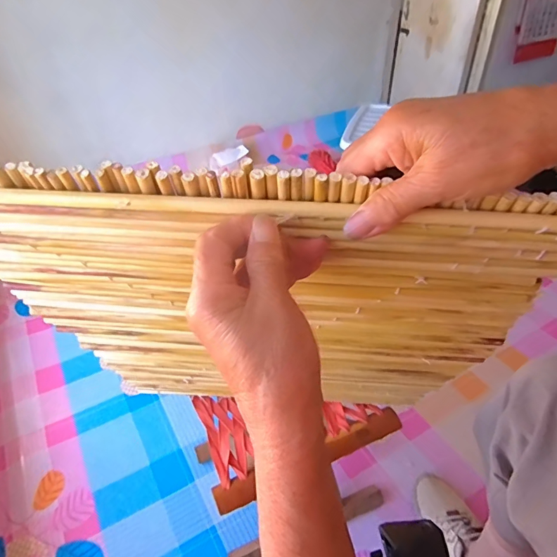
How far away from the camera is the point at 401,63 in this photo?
2.41m

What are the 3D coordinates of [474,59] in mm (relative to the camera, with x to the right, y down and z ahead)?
(968, -1083, 2154)

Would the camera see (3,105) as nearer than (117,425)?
No

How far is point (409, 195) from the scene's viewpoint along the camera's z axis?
0.22 meters

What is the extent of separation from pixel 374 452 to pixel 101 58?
4.748ft

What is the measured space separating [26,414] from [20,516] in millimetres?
211

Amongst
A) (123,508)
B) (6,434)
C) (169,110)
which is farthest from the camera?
(169,110)

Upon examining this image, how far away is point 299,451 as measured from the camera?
20.5 centimetres

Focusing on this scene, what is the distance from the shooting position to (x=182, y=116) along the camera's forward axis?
1.65 m

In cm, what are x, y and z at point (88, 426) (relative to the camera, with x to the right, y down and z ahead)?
(-39.8, 31.1, 89.6)

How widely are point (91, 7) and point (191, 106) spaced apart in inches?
17.30

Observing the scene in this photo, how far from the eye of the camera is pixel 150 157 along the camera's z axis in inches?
64.68

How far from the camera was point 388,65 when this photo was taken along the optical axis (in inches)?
70.06

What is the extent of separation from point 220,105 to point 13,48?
69.5 cm

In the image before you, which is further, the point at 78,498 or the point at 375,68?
the point at 375,68

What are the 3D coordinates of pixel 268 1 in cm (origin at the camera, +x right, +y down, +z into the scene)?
(-3.6, -95.9, 150.2)

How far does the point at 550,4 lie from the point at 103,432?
2371 millimetres

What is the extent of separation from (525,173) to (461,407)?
2.790 ft

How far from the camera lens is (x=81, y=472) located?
830 millimetres

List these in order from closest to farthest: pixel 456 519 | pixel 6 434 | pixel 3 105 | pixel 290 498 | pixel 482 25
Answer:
pixel 290 498
pixel 456 519
pixel 6 434
pixel 3 105
pixel 482 25

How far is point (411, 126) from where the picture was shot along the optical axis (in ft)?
0.71

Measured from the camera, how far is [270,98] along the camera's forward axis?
5.668 ft

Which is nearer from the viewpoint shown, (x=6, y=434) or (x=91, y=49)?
(x=6, y=434)
